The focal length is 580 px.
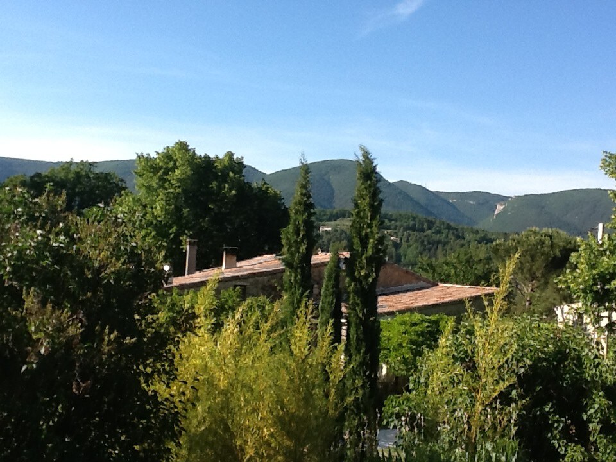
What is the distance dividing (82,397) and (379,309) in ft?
53.4

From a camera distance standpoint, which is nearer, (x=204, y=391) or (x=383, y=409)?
(x=204, y=391)

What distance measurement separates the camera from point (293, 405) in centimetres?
540

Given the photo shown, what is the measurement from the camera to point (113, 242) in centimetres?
439

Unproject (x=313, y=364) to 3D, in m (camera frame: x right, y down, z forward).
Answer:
(0.05, 1.34, 5.76)

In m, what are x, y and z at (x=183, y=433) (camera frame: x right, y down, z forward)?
(-1.15, 1.86, 5.29)

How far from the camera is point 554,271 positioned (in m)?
27.6

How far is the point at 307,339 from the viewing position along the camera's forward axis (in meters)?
5.96

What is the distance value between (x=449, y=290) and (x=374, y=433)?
573 inches

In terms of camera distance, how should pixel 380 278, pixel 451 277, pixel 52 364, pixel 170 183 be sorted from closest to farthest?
pixel 52 364, pixel 380 278, pixel 170 183, pixel 451 277

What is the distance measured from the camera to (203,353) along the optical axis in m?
5.88

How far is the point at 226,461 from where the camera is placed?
5.21m

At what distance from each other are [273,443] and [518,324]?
14.5 ft

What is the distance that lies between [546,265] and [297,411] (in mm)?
24834

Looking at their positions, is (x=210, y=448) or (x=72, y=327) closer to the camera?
(x=72, y=327)

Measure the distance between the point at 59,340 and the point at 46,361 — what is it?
0.15 m

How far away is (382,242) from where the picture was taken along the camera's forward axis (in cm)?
1270

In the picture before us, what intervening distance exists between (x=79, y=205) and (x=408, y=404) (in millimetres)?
41315

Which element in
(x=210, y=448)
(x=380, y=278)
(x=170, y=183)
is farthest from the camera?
(x=170, y=183)

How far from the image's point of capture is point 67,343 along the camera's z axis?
373cm

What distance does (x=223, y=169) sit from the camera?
3672 centimetres

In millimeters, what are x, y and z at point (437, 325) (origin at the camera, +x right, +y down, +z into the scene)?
(3791, 2761, 16797)

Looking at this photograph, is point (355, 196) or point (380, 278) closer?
point (355, 196)
